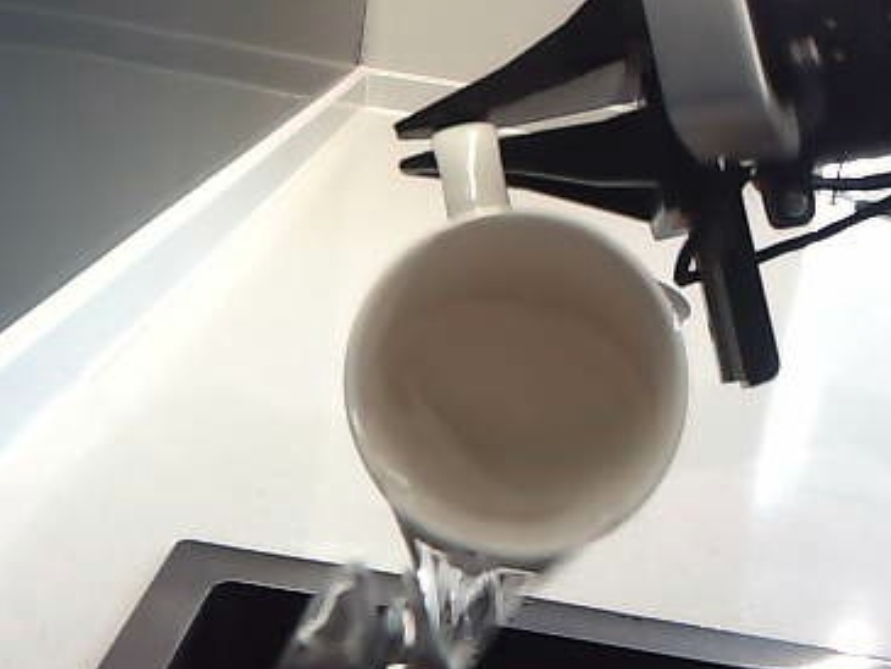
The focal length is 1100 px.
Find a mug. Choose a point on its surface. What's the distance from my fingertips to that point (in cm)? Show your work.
Where the fingertips would meet: at (378, 618), depth ~ 9.5 cm
Mug: at (518, 372), depth ~ 29.3 cm
Forward = object depth - fingertip depth = 29.3 - 9.5 = 19.8 cm
Right of the fingertips ~ 1.8 cm
Down from the fingertips ~ 1.5 cm
Total distance = sqrt(forward**2 + right**2 + down**2) = sqrt(19.8**2 + 1.8**2 + 1.5**2) = 19.9 cm
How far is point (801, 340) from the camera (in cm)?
85.7
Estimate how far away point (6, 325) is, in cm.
56.8
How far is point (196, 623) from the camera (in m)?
0.45
